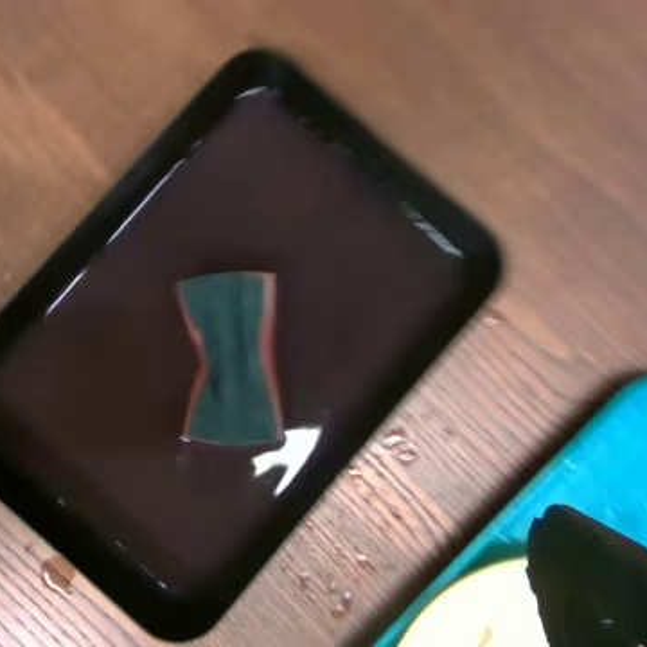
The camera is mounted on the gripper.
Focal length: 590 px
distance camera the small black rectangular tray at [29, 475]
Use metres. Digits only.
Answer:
0.324
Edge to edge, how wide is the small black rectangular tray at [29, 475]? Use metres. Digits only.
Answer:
0.275
